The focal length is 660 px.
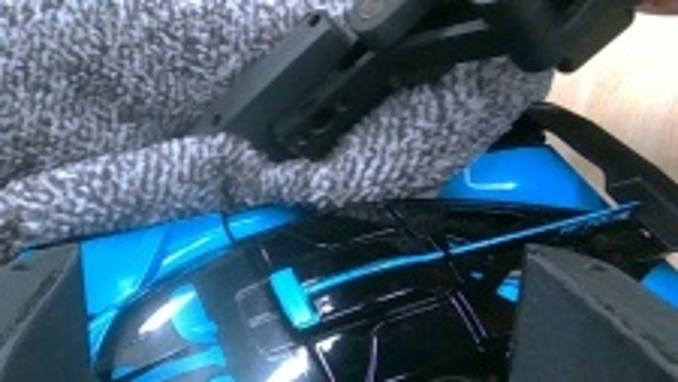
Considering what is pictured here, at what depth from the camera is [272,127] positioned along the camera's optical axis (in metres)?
0.127

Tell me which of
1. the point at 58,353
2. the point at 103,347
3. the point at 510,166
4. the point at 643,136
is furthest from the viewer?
the point at 643,136

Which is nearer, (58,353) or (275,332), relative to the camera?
(58,353)

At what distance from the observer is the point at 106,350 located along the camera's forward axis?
0.099 metres

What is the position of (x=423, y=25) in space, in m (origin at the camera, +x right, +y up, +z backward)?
(0.014, 0.028, -0.118)

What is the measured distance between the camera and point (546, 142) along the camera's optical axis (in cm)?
15.2

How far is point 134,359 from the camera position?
9.9 centimetres

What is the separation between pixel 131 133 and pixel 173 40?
0.76 inches

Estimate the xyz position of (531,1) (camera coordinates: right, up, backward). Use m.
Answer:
(0.028, 0.028, -0.104)

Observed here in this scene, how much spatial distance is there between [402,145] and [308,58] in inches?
0.95

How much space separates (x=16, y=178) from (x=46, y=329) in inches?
2.03

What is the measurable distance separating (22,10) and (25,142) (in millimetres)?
23

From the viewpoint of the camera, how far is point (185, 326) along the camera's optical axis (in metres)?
0.104

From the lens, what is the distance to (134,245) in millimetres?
114

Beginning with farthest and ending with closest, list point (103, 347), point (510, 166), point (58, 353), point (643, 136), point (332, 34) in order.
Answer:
1. point (643, 136)
2. point (510, 166)
3. point (332, 34)
4. point (103, 347)
5. point (58, 353)

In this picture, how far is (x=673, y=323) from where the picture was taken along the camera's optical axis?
7.5 centimetres

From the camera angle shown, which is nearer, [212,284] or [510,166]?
[212,284]

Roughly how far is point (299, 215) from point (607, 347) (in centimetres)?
6.3

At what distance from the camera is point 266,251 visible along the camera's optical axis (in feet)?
0.371

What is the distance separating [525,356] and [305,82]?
0.204 feet

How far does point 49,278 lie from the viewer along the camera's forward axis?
0.251ft

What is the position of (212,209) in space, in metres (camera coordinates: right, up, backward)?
(-0.024, -0.003, -0.124)

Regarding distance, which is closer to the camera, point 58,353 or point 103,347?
point 58,353
